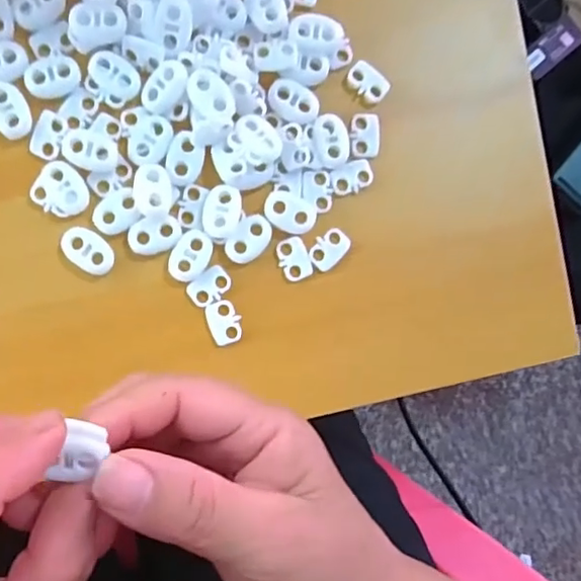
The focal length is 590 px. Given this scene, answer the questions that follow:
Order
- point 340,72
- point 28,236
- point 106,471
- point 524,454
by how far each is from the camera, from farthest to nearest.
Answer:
1. point 524,454
2. point 340,72
3. point 28,236
4. point 106,471

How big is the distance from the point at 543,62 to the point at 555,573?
2.301ft

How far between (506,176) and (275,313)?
121 mm

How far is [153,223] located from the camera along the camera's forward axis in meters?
0.25

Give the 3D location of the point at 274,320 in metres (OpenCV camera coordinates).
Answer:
(-0.007, 0.014, 0.258)

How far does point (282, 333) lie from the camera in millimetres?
258

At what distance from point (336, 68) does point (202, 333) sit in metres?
0.13

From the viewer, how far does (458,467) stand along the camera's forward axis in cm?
82.9

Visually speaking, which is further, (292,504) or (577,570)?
(577,570)

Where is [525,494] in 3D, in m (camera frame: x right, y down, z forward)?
(0.338, 0.296, 0.851)

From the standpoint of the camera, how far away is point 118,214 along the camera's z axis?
24.7 centimetres

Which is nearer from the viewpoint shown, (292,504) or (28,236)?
(292,504)

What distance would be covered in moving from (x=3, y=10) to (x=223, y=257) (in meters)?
0.13

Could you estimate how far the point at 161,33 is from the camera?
250mm

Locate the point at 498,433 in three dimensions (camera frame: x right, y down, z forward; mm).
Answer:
(293, 205, 844)

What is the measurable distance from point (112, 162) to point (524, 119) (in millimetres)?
180

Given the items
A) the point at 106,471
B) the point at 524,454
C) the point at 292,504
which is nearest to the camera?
the point at 106,471

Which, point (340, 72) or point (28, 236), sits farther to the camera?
point (340, 72)

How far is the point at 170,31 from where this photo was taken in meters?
0.25

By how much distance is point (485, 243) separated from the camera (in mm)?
281

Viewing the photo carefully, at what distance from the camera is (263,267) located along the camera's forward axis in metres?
0.26

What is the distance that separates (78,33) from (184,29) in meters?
0.04

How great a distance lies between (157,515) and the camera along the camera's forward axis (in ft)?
0.51
